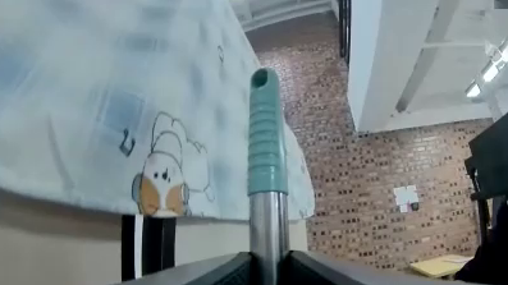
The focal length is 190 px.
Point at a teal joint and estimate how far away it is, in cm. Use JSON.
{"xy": [265, 137], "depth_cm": 11.4}
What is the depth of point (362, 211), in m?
2.233
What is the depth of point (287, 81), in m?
3.147
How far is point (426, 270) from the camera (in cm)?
152.1
